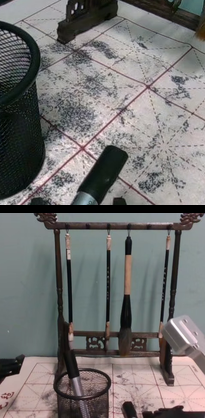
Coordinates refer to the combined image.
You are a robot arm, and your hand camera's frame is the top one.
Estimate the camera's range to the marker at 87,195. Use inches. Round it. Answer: 7 in
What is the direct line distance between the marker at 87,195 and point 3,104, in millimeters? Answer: 93 mm
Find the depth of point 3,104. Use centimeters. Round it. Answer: 12 cm
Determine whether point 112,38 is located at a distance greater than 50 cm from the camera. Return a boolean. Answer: false
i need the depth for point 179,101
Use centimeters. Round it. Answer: 27 cm
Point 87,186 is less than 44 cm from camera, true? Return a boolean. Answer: true
